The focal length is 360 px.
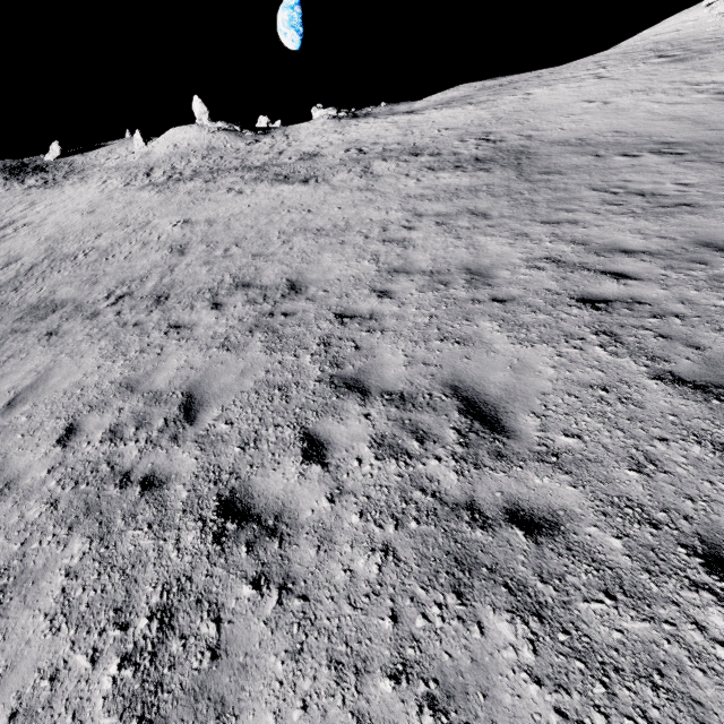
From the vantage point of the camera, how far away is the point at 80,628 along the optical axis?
9.96 feet

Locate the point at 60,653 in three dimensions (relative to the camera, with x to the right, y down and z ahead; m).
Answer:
(-2.42, 2.34, 2.90)

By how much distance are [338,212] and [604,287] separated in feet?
32.4

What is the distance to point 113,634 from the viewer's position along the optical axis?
2943mm

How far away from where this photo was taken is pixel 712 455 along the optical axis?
3164 mm

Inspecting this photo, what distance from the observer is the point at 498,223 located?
9469 millimetres

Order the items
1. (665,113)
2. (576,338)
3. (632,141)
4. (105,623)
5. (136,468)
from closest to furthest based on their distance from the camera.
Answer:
1. (105,623)
2. (136,468)
3. (576,338)
4. (632,141)
5. (665,113)

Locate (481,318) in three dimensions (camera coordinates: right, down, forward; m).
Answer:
(1.93, -0.70, 5.84)

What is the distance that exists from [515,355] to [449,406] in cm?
131

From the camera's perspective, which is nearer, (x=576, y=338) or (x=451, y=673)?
(x=451, y=673)

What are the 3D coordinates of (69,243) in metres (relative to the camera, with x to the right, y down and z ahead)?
(-14.73, -5.95, 18.23)

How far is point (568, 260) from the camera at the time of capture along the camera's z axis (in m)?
7.02

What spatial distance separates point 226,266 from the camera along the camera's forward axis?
11.1 meters

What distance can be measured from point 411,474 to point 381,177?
1566 centimetres

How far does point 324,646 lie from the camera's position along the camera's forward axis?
257 cm

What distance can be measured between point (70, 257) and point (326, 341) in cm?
1649

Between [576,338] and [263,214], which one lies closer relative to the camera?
[576,338]

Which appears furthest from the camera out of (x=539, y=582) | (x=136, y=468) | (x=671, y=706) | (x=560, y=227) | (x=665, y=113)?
(x=665, y=113)

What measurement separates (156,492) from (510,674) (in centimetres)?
382

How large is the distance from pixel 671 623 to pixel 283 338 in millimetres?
5890

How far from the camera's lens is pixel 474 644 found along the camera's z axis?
2.41m

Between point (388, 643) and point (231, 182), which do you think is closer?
point (388, 643)

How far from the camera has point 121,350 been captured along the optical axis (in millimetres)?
7707
